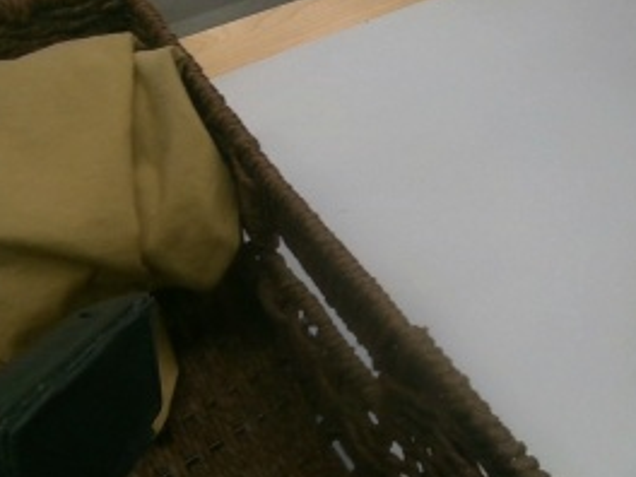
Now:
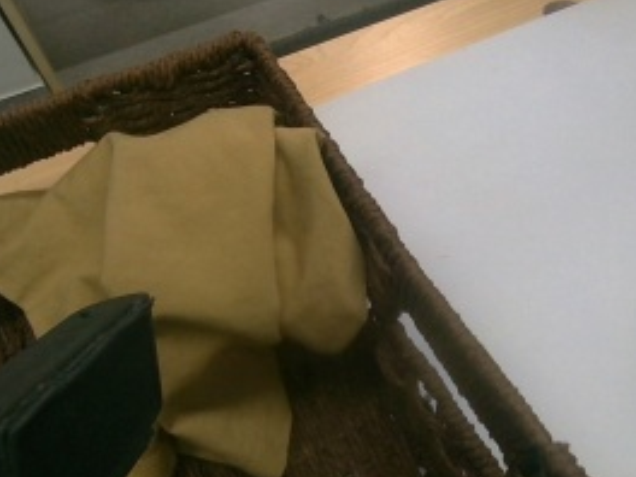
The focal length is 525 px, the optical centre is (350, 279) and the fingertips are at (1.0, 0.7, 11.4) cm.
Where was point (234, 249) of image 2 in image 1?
[85, 170]
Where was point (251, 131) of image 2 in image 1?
[107, 54]
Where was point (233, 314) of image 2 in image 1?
[83, 238]
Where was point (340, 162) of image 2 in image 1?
[202, 81]
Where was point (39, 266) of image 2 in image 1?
out of view
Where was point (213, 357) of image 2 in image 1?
[69, 292]
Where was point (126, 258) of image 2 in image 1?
out of view
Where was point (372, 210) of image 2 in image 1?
[231, 123]
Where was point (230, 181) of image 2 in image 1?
[81, 103]
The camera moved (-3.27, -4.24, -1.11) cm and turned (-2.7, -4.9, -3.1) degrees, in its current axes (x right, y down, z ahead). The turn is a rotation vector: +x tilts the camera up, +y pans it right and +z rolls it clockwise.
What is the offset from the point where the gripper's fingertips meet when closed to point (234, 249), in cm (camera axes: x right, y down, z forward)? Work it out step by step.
Match in image 1: (85, 170)
Lens distortion: small
With the camera's turn undone = (85, 170) rotated by (2.7, 4.9, 3.1) degrees = (143, 136)
Shift in y = 136 - 249 = -113 px
Pixels from centre = 136 - 279 = -143 px
Depth = (focal length * move down - pixels from centre * move ahead) / shift = (525 * (-4.24) - (-143) * (-1.11)) / (-113) = (-2226 - 158.73) / (-113) = -2384.73 / (-113) = 21.1 cm
Right of the camera = (x - centre x) * depth / focal length = (234 - 350) * 21.1 / 525 = -4.7 cm
Down from the camera = (y - centre y) * depth / focal length = (249 - 279) * 21.1 / 525 = -1.2 cm
From the fingertips = (right, down, depth) - fingertips = (-4.7, -1.2, 21.1) - (1.0, 0.7, 11.4) = (-5.7, -1.9, 9.7) cm
Between the fingers? no
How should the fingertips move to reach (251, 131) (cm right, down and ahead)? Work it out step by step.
Match in image 1: (107, 54)
Lens distortion: small
With the camera's turn undone = (107, 54) rotated by (2.7, 4.9, 3.1) degrees = (168, 21)
Shift in y = 21 - 131 = -110 px
Pixels from centre = 21 - 279 = -258 px
Depth = (focal length * move down - pixels from centre * move ahead) / shift = (525 * (-4.24) - (-258) * (-1.11)) / (-110) = (-2226 - 286.38) / (-110) = -2512.38 / (-110) = 22.8 cm
Right of the camera = (x - centre x) * depth / focal length = (251 - 350) * 22.8 / 525 = -4.3 cm
Down from the camera = (y - centre y) * depth / focal length = (131 - 279) * 22.8 / 525 = -6.4 cm
From the fingertips = (right, down, depth) - fingertips = (-4.3, -6.4, 22.8) - (1.0, 0.7, 11.4) = (-5.3, -7.1, 11.4) cm
Between the fingers? no
